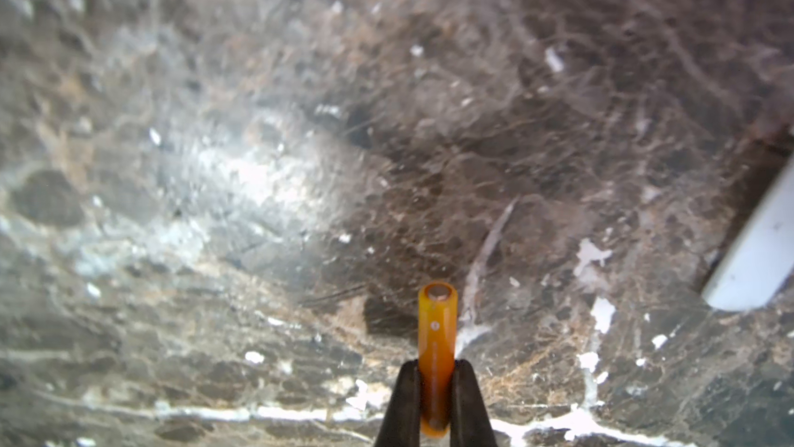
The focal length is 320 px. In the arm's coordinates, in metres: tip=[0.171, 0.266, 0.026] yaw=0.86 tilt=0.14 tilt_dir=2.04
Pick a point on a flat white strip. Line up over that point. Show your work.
Flat white strip: at (789, 219)
Going straight down, the gripper lands at: (428, 378)
Gap right in the image ≈ 0.110 m
Gap up in the image ≈ 0.042 m
Image right, in the arm's axes = (cos(yaw), sin(yaw)) = (cos(0.86), sin(0.86)) = (0.652, 0.758)
Image up, in the arm's axes = (-sin(yaw), cos(yaw)) = (-0.758, 0.652)
Move = gap right × image right + gap up × image up = 0.110 × (0.652, 0.758) + 0.042 × (-0.758, 0.652) = (0.040, 0.111) m
Target = tip + move = (0.171, 0.266) + (0.040, 0.111) = (0.211, 0.377) m
Length of the move = √(0.040² + 0.111²) = 0.118 m
Lined up before the move (within 0.02 m)? 0.118 ≥ 0.02, so no
